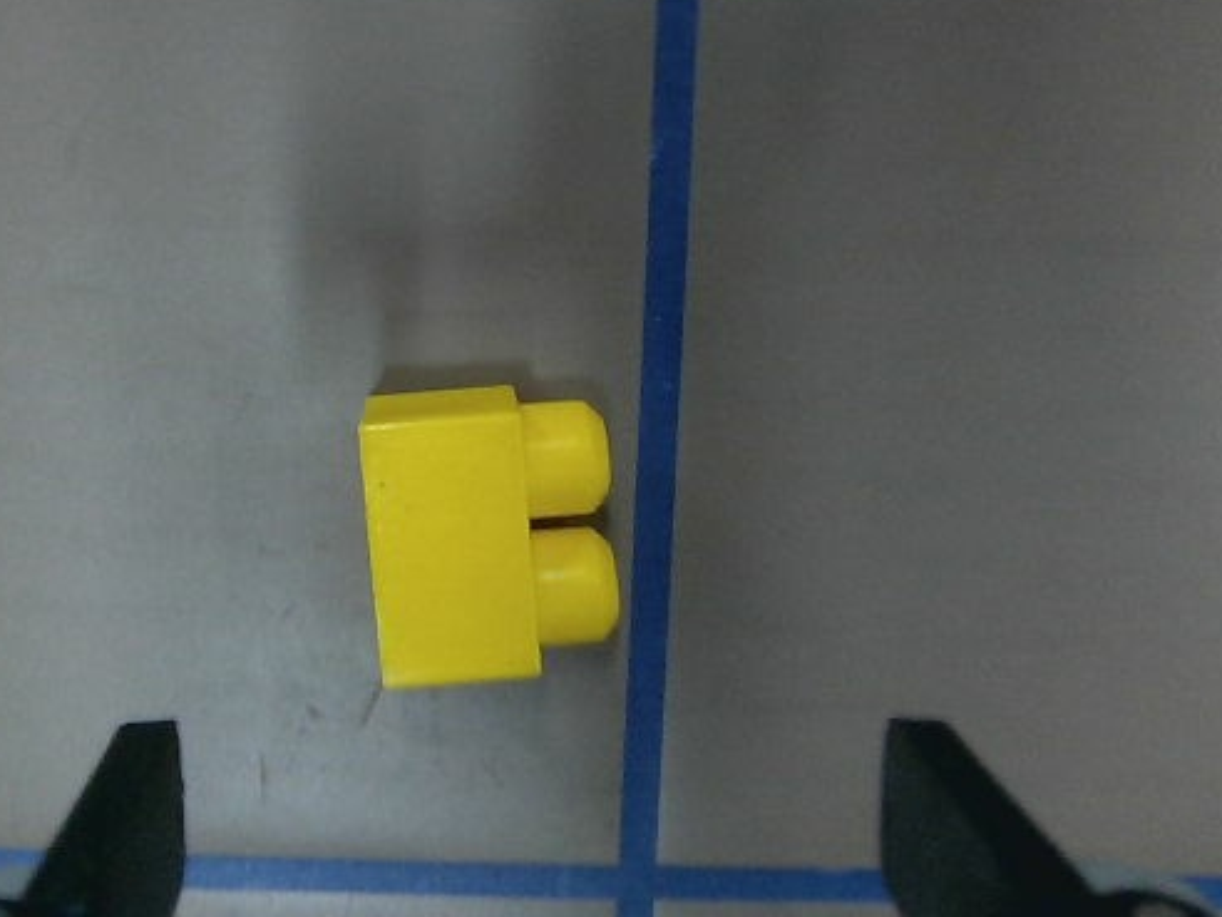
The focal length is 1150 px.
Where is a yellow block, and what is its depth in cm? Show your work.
Location: (475, 587)
Edges: (479, 390), (503, 677)
Apparent size = √((503 − 479)² + (677 − 390)²) = 288 px
Actual size ≈ 6.6 cm
Depth = focal length × actual size / apparent size = 1150 × 6.6 / 288 = 26.4 cm
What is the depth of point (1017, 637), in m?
0.29
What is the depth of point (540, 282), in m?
0.28
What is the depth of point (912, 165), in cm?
27.4
